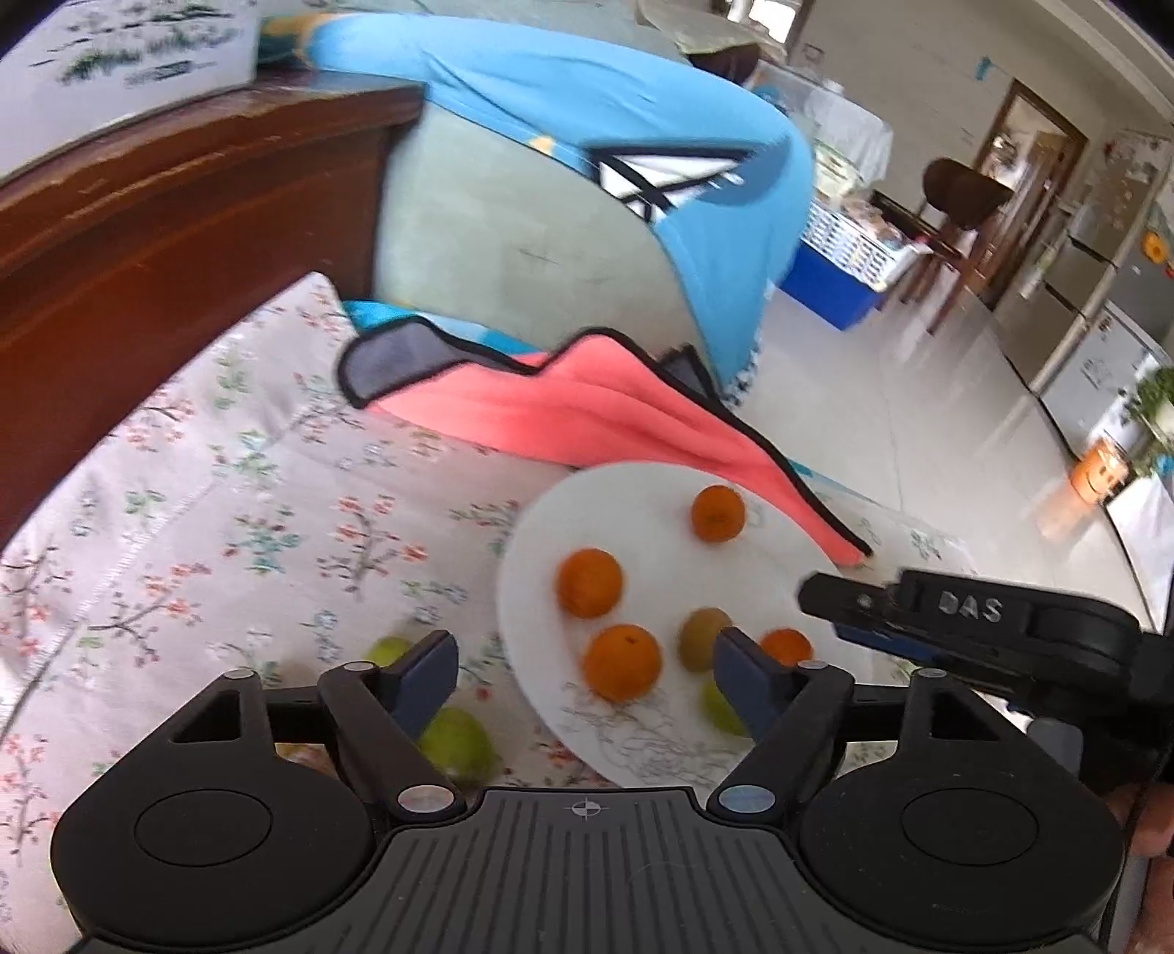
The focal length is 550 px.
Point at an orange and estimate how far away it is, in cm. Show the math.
Pixel: (621, 661)
Opposite edges: (602, 698), (641, 628)
Size in pixels = √((641 − 602)² + (698 − 628)²) = 80 px
Real size ≈ 3.4 cm
Distance = focal length × real size ÷ size in pixels = 550 × 3.4 ÷ 80 = 23.4 cm
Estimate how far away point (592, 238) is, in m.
0.358
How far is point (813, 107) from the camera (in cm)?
169.0
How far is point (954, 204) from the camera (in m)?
1.797
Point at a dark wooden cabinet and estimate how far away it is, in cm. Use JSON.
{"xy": [169, 243], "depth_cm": 19.8}
